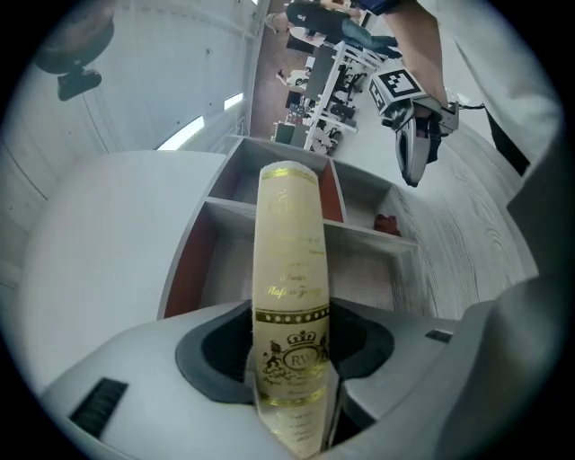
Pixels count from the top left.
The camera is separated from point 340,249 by 14 inches.
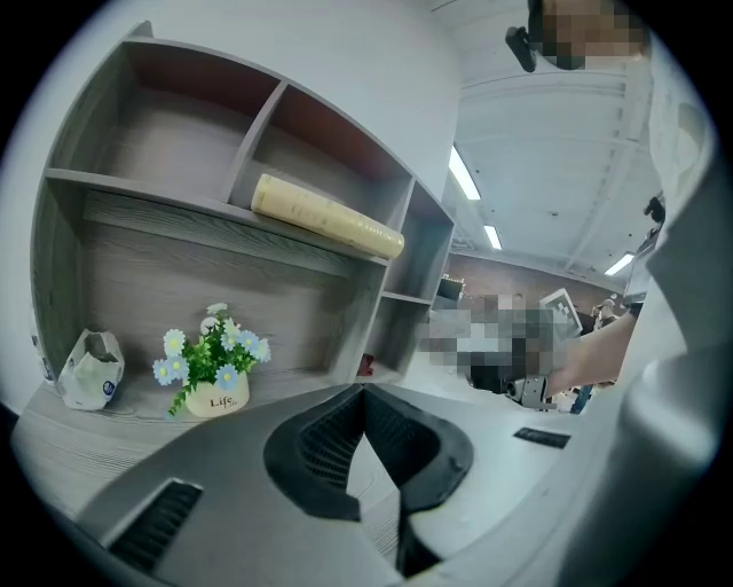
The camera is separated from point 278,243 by 13 inches.
